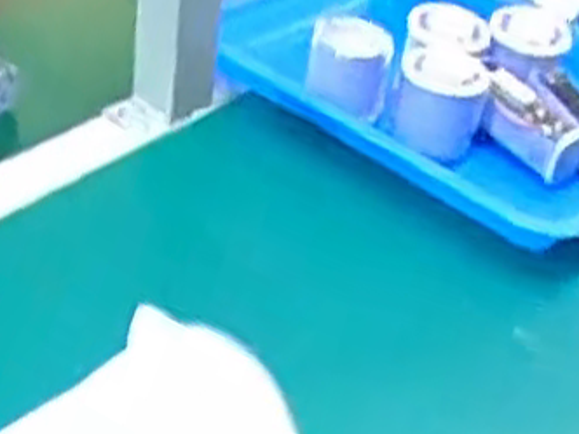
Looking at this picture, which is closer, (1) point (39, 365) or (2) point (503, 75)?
(2) point (503, 75)

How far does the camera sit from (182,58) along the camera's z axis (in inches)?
30.74

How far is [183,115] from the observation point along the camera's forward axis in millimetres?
819

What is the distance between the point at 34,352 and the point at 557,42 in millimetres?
428

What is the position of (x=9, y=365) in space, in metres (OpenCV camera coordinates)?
(-0.203, 0.108, 0.875)

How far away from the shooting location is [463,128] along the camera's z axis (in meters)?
0.794

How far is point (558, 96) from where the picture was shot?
2.658 ft

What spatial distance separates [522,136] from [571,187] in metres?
0.050

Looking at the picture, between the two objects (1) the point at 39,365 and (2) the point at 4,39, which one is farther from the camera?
(2) the point at 4,39

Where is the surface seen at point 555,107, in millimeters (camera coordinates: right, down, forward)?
(174, -72, 798)

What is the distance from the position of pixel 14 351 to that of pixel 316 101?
0.937ft

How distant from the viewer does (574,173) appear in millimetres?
816

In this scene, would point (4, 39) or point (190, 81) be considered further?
point (4, 39)

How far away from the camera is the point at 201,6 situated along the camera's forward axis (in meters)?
0.745

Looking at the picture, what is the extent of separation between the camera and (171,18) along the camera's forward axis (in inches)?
29.67

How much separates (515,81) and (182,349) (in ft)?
1.718

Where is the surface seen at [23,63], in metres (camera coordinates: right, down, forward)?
(-0.379, -0.219, 1.708)

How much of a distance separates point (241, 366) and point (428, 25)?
518 millimetres

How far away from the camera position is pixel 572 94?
2.688ft

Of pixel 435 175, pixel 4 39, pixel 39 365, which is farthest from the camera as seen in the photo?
pixel 4 39

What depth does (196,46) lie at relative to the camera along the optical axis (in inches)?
30.45

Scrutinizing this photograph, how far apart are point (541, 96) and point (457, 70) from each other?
0.194 ft

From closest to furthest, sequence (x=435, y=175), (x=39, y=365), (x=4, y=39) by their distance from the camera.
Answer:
(x=435, y=175) < (x=39, y=365) < (x=4, y=39)
